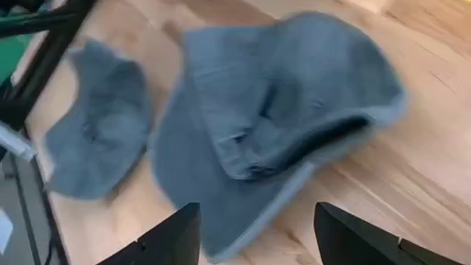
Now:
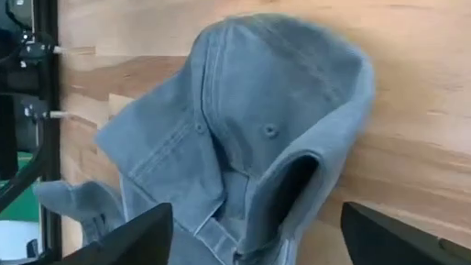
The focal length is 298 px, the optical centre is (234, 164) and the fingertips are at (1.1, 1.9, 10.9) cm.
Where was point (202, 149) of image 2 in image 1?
[256, 88]
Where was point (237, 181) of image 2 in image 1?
[266, 125]
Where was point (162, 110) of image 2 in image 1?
[239, 46]
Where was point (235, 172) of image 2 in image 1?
[267, 119]
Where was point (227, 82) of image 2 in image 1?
[309, 57]
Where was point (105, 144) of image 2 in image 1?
[190, 44]
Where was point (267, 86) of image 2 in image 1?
[332, 75]
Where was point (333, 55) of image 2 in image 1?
[386, 79]
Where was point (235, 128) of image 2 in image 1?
[293, 89]
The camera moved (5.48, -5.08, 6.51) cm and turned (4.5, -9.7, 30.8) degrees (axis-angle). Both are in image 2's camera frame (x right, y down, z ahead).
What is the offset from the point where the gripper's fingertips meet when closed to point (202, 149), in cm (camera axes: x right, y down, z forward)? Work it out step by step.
Match in image 1: (256, 88)
Lens distortion: small
Corrected for the turn = (256, 88) rotated by (-4.5, 9.7, -30.8) degrees = (268, 97)
Disparity in x = 268 - 202 = 66 px
Pixels from centre = 268 - 234 = 34 px
Depth = (focal length × move right - pixels from centre × move ahead) / disparity = (298 × 5.48 - 34 × 6.51) / 66 = (1633.04 - 221.34) / 66 = 1411.7 / 66 = 21.4 cm
Right of the camera = (x - centre x) × depth / focal length = (202 - 234) × 21.4 / 298 = -2.3 cm
Down from the camera = (y - centre y) × depth / focal length = (149 - 164) × 21.4 / 298 = -1.1 cm
Offset = (right, down, depth) - fingertips = (-2.3, -1.1, 21.4) - (1.1, 1.9, 10.9) = (-3.4, -3.0, 10.5) cm
Would the fingertips close on that exact spot? no
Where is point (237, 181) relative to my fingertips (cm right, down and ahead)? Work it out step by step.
Match in image 1: (266, 125)
Lens distortion: small
Corrected for the turn = (266, 125) rotated by (-4.5, 9.7, -30.8) degrees = (296, 122)
Disparity in x = 296 - 237 = 59 px
Pixels from centre = 296 - 234 = 62 px
Depth = (focal length × move right - pixels from centre × move ahead) / disparity = (298 × 5.48 - 62 × 6.51) / 59 = (1633.04 - 403.62) / 59 = 1229.42 / 59 = 20.8 cm
Right of the camera = (x - centre x) × depth / focal length = (237 - 234) × 20.8 / 298 = 0.2 cm
Down from the camera = (y - centre y) × depth / focal length = (181 - 164) × 20.8 / 298 = 1.2 cm
Offset = (right, down, depth) - fingertips = (0.2, 1.2, 20.8) - (1.1, 1.9, 10.9) = (-0.9, -0.7, 9.9) cm
Would the fingertips close on that exact spot? no
